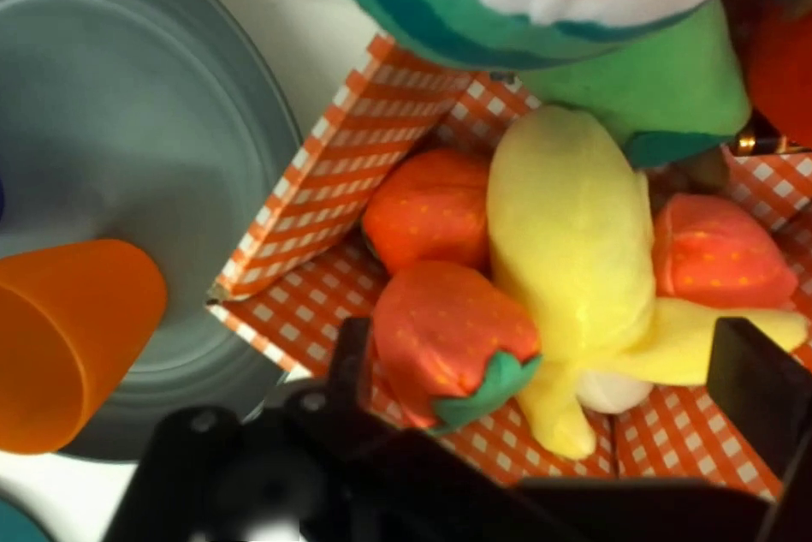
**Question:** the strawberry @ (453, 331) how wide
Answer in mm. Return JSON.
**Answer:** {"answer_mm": 48}

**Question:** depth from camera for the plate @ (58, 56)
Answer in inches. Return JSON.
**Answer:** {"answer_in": 11.0}

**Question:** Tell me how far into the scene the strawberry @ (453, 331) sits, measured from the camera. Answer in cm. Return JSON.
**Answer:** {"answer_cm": 18.4}

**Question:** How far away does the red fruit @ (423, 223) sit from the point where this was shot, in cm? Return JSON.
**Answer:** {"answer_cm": 21.5}

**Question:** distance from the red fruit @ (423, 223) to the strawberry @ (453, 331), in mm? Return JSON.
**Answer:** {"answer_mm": 46}

